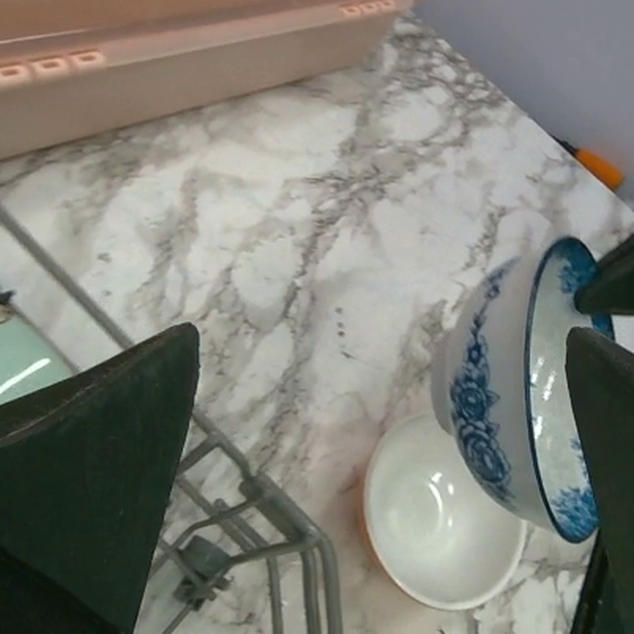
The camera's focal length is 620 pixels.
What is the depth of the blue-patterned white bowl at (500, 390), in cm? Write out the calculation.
Physical size: about 9.1 cm
Edge pixels: (509, 509), (530, 256)
Size in the image = sqrt((530 - 509)^2 + (509 - 256)^2) = 254 px
Distance = focal length * physical size / size in the image = 620 * 9.1 / 254 = 22.2 cm
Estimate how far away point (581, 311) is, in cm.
28.4
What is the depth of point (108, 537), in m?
0.104
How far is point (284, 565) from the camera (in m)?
0.370
